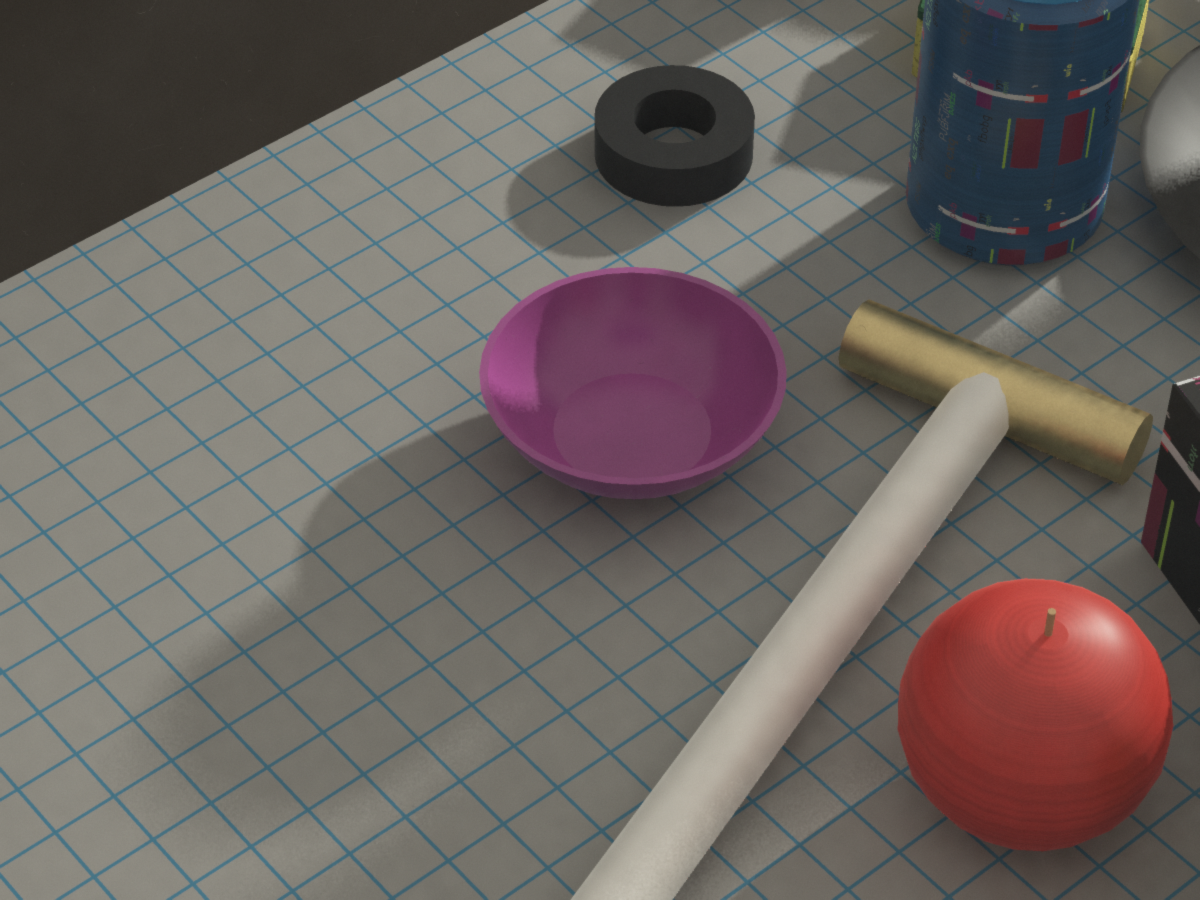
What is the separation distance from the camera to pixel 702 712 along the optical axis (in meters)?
0.96

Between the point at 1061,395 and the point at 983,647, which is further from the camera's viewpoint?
the point at 1061,395

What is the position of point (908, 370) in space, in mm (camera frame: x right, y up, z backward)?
(109, 28, -1038)

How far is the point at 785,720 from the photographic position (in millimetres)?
930

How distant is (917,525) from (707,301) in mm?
122

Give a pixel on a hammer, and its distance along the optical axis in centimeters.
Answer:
(862, 571), 96.5 centimeters

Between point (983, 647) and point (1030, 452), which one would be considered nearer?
point (983, 647)

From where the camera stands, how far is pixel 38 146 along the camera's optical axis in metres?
1.26

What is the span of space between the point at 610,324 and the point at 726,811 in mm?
220

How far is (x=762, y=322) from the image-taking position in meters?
1.03

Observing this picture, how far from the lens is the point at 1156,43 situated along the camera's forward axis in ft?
3.92

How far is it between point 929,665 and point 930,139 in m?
0.26

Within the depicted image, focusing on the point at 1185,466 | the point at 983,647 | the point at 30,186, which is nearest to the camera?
the point at 983,647

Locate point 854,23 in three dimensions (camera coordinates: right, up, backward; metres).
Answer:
(0.104, 0.175, -1.203)

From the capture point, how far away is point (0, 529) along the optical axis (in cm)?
101.1

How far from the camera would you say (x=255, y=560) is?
39.43 inches

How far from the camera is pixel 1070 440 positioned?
3.332 ft

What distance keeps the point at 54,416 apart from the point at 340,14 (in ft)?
1.15
